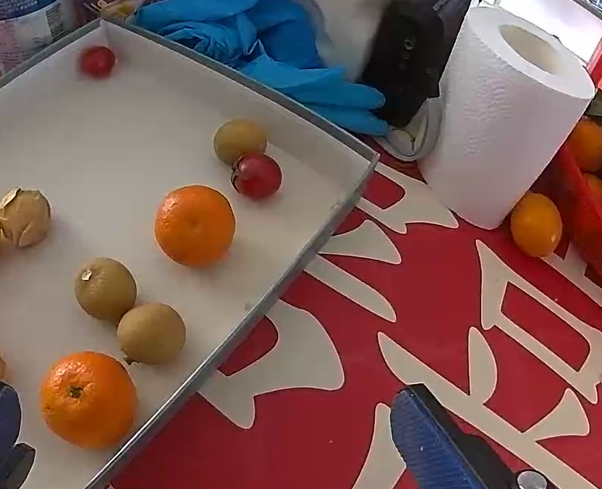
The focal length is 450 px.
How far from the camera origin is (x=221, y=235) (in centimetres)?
18.8

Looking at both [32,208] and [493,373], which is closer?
[32,208]

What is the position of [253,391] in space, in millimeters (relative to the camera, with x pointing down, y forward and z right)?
(62, 180, -18)

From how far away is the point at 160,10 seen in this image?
25.1 centimetres

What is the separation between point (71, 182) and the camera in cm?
21.5

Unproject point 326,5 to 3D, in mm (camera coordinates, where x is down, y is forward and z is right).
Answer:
(-139, 236, 21)

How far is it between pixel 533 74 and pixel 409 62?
0.081 m

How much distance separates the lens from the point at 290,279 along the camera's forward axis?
0.181m

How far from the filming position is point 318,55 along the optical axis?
0.860 feet

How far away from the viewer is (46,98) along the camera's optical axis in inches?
9.56

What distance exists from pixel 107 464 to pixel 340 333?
116mm

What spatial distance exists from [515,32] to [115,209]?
0.770ft

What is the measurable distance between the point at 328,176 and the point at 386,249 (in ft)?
0.160

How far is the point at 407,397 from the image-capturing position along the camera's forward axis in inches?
4.22

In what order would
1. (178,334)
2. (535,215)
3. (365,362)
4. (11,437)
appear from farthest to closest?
(535,215) > (365,362) > (178,334) > (11,437)

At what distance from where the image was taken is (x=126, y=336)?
15.7 centimetres

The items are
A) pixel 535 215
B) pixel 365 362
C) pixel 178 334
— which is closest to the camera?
pixel 178 334

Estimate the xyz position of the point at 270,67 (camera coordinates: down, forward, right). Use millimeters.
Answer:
(-100, 241, -14)

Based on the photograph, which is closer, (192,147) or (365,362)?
(365,362)

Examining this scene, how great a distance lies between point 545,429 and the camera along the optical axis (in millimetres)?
191

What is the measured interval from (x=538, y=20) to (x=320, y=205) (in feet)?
4.725

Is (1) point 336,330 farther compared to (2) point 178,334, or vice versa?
(1) point 336,330

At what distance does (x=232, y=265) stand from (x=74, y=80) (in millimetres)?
174
